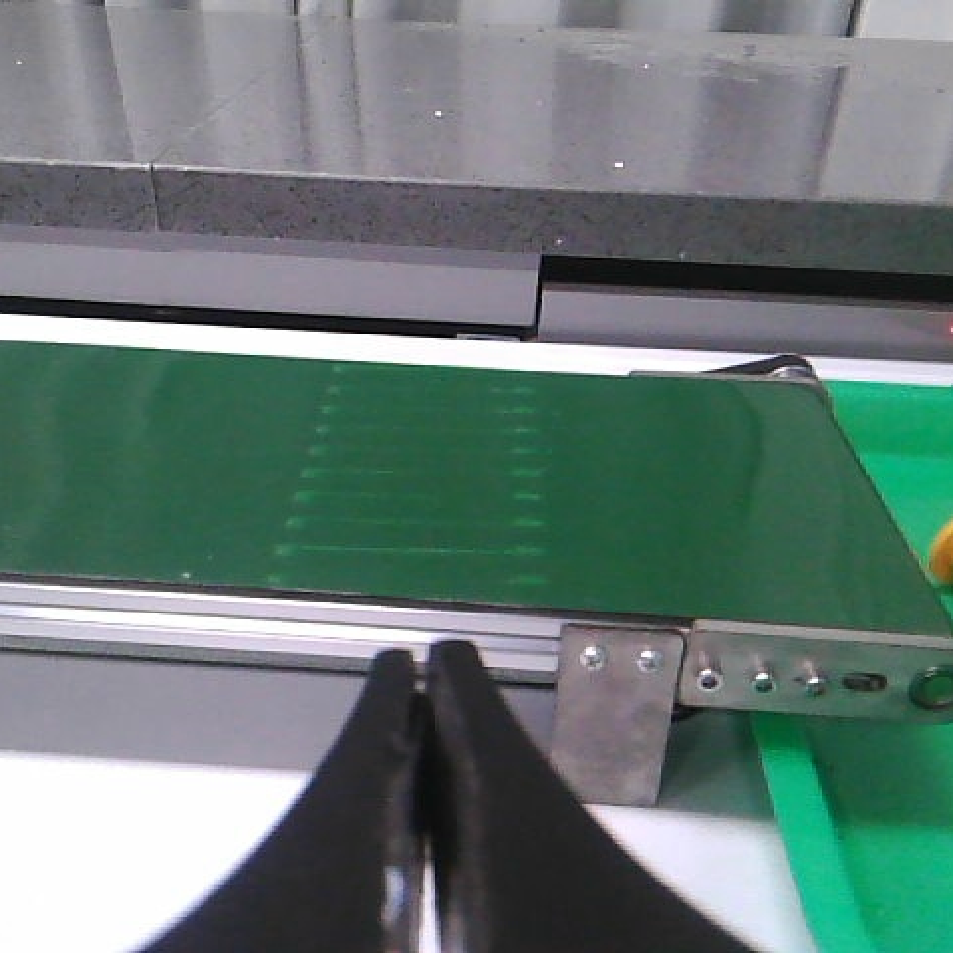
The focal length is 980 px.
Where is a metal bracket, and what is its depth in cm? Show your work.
Pixel: (622, 705)
Edge pixels: (554, 707), (670, 721)
Size in the image = √((670 − 554)² + (721 − 707)²) = 117 px
Real size ≈ 3.4 cm
Depth = focal length × real size ÷ size in the image = 980 × 3.4 ÷ 117 = 28.5 cm
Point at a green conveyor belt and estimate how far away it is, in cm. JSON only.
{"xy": [386, 479], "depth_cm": 32.6}
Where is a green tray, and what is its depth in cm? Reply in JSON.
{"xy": [904, 832], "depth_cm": 29.0}
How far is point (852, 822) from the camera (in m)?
0.29
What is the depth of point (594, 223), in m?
0.54
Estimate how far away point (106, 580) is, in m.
0.28
